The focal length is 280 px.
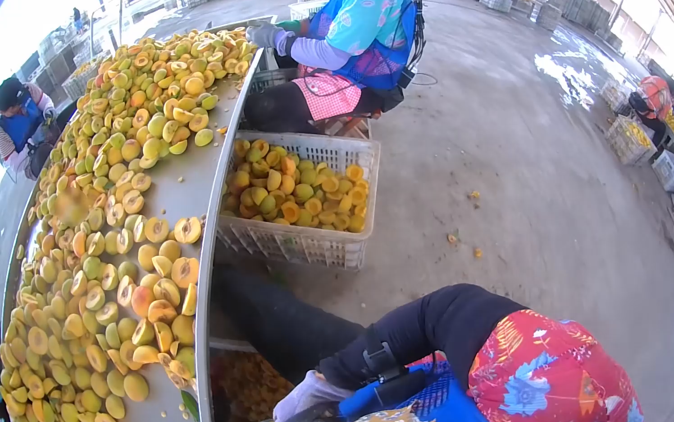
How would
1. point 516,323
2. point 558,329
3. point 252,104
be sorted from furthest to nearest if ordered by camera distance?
point 252,104, point 516,323, point 558,329

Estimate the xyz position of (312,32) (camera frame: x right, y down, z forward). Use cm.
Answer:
(-10.3, -62.4, 81.9)

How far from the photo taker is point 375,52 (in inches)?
29.51

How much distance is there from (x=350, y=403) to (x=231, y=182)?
716 millimetres

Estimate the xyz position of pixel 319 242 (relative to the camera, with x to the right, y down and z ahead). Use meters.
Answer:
(-0.050, 0.088, 0.772)

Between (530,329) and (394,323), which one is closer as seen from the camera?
(530,329)

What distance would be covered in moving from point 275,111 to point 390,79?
0.407 meters

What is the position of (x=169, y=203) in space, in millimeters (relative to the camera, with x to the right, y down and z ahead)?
(-431, -21, 612)

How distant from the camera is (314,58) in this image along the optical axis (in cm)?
73.6

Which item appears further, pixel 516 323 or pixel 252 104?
pixel 252 104

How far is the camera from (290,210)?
0.838 meters

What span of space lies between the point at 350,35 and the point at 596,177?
5.564 feet

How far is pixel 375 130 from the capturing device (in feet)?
4.278

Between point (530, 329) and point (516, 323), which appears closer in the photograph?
point (530, 329)

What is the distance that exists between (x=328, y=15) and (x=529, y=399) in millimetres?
979

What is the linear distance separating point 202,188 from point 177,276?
0.778ft

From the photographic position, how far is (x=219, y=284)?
0.898 m

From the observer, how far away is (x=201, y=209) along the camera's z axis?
0.595 metres

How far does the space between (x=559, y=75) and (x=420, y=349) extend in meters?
3.273

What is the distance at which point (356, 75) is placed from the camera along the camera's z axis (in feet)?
2.674

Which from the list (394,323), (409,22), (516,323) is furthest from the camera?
(409,22)

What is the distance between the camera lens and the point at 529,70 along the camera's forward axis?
187.1 cm

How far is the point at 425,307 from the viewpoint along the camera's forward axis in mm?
311
